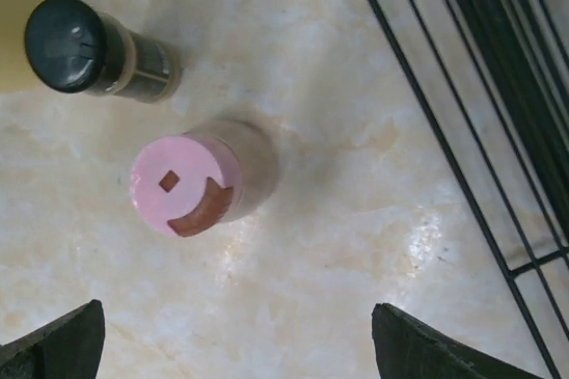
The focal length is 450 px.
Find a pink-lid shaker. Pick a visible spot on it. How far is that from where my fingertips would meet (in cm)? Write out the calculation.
Where the fingertips would meet: pixel (237, 312), depth ~ 14.9 cm
Pink-lid shaker: pixel (205, 173), depth ~ 19.9 cm
Forward = object depth - fingertip depth = 19.9 - 14.9 = 5.0 cm
Right of the fingertips ~ -1.6 cm
Down from the fingertips ~ -5.4 cm
Total distance = sqrt(forward**2 + right**2 + down**2) = sqrt(5.0**2 + (-1.6)**2 + (-5.4)**2) = 7.5 cm
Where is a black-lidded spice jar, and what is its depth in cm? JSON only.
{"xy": [88, 55], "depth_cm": 19.8}
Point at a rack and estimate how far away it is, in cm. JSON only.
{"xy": [522, 70], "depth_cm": 25.3}
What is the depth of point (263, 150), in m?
0.289
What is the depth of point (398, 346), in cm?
12.4
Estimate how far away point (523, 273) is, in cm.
27.7
